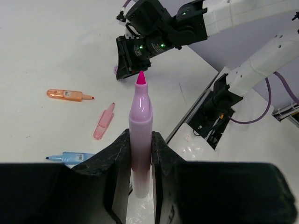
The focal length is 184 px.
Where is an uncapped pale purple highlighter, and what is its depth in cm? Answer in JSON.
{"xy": [141, 117], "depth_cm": 10.6}
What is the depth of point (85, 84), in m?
0.511
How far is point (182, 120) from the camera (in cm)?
57.8
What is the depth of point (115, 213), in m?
0.065
